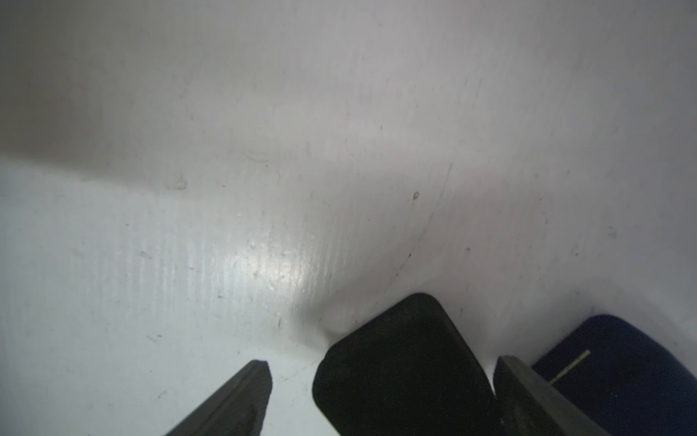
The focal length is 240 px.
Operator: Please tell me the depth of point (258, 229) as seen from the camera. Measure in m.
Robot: 0.104 metres
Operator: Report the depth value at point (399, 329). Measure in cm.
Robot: 10.0 centimetres
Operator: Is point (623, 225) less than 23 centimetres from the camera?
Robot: Yes
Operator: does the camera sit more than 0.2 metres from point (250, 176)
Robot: No
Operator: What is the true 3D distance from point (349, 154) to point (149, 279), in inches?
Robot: 4.2 inches
